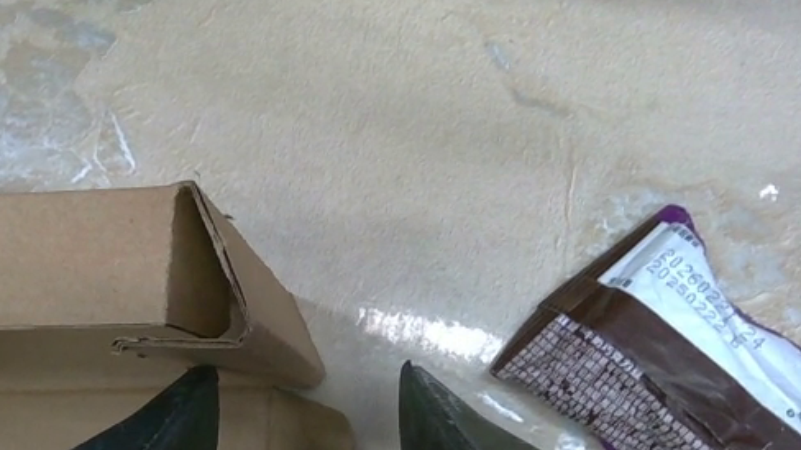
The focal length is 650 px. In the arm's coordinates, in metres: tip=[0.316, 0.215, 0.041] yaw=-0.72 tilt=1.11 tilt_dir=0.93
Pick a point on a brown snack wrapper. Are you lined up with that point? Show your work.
Brown snack wrapper: at (668, 375)
Spot straight below the gripper: (313, 384)
Offset right in the picture ≈ 0.080 m
Offset up in the picture ≈ 0.000 m
Picture right, in the arm's axes = (cos(yaw), sin(yaw)) = (cos(-0.72), sin(-0.72)) = (0.752, -0.659)
Picture up, in the arm's axes = (-sin(yaw), cos(yaw)) = (0.659, 0.752)
Move = offset right × picture right + offset up × picture up = 0.080 × (0.752, -0.659) + 0.000 × (0.659, 0.752) = (0.060, -0.053) m
Goal = tip + move = (0.316, 0.215) + (0.060, -0.053) = (0.376, 0.162) m
Length of the move = √(0.060² + (-0.053)²) = 0.080 m
Lined up (within 0.02 m)? 0.080 ≥ 0.02, so no
